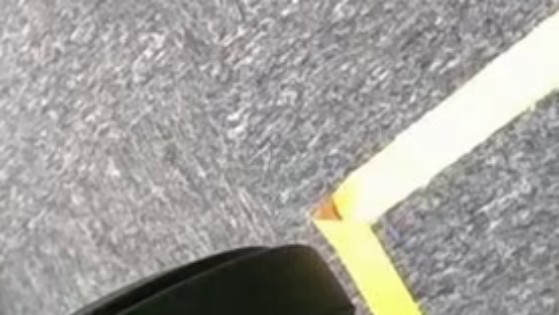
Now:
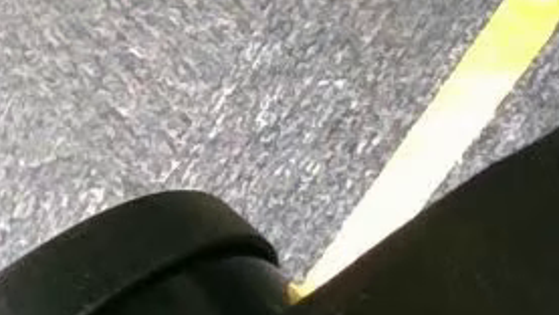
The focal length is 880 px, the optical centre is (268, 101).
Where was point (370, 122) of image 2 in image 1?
[451, 43]
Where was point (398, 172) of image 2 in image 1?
[466, 104]
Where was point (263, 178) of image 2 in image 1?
[327, 70]
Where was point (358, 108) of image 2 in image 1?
[442, 25]
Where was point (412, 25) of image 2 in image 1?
out of view
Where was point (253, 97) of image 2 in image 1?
out of view
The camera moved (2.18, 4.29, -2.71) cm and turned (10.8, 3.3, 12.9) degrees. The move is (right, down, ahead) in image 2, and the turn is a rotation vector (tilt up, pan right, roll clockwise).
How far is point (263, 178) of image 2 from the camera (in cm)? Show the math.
Same point in image 1: (327, 70)
Lens distortion: small
With the camera's turn undone = (327, 70) rotated by (-10.8, -3.3, -12.9) degrees = (287, 229)
Parallax in y = 229 - 178 = 51 px
Pixels from centre = 229 - 101 = 128 px
Depth = (focal length * move down - pixels from centre * move ahead) / parallax = (880 * 4.29 - 128 * (-2.71)) / 51 = (3775.2 - (-346.88)) / 51 = 4122.08 / 51 = 80.8 cm
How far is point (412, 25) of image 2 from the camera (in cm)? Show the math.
Same point in image 1: out of view, so can't triangulate
Estimated depth: about 71.3 cm
